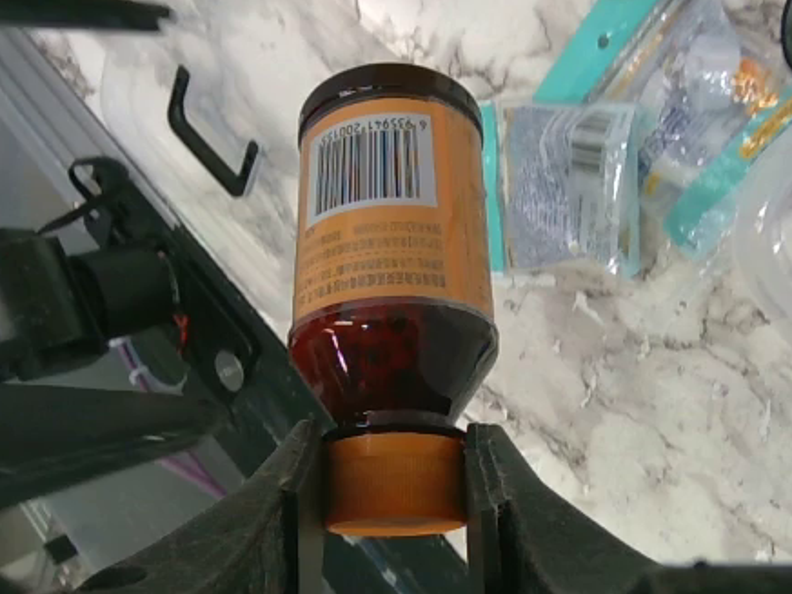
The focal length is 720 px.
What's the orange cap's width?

Roughly 2 centimetres.

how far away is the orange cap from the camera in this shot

Roughly 12 centimetres.

